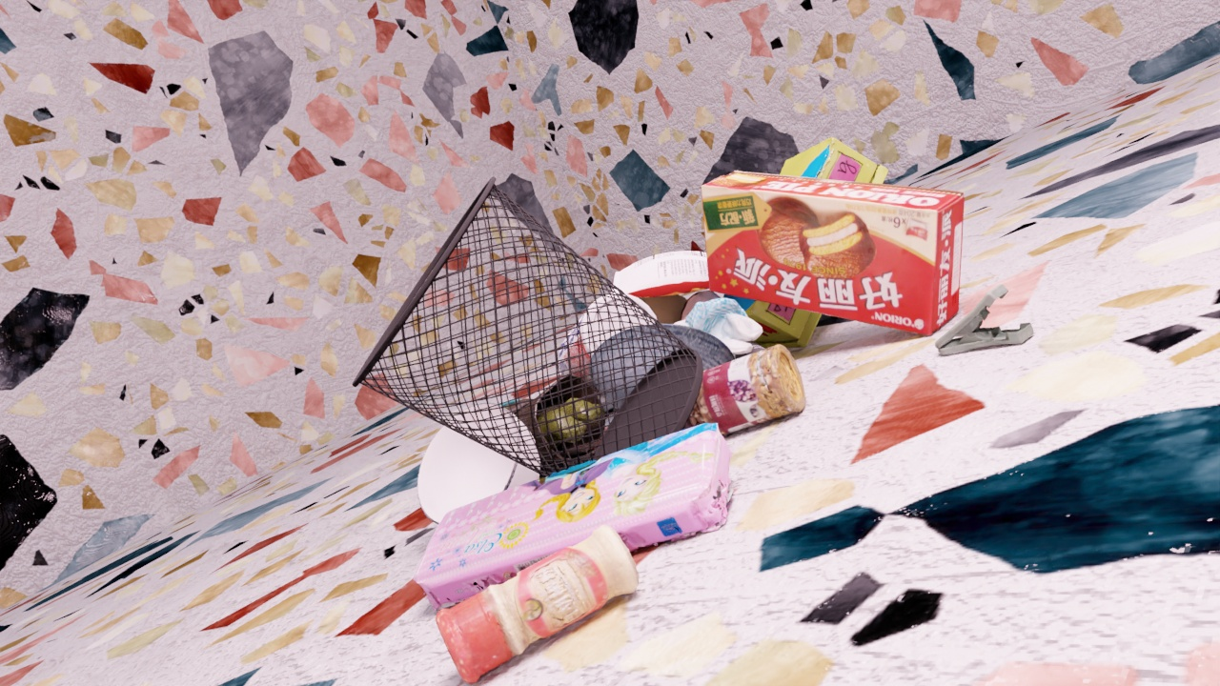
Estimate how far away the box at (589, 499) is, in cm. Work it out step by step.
Endpoints: (418, 565), (728, 475)
Actual size ≈ 22.1 cm
Size in the image = √((728 - 418)² + (565 - 475)²) = 323 px
Focal length ≈ 870 px
Distance from the camera = focal length · actual size / size in the image = 870 · 22.1 / 323 = 59.5 cm
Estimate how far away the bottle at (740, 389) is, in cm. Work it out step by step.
Endpoints: (689, 418), (803, 384)
Actual size ≈ 9.7 cm
Size in the image = √((803 - 689)² + (418 - 384)²) = 119 px
Distance from the camera = focal length · actual size / size in the image = 870 · 9.7 / 119 = 70.9 cm
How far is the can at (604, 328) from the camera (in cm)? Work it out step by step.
Endpoints: (570, 371), (648, 305)
Actual size ≈ 10.4 cm
Size in the image = √((648 - 570)² + (371 - 305)²) = 102 px
Distance from the camera = focal length · actual size / size in the image = 870 · 10.4 / 102 = 88.7 cm
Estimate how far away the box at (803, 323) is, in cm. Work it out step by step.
Endpoints: (851, 147), (760, 342)
Actual size ≈ 23.9 cm
Size in the image = √((851 - 760)² + (342 - 147)²) = 215 px
Distance from the camera = focal length · actual size / size in the image = 870 · 23.9 / 215 = 96.7 cm
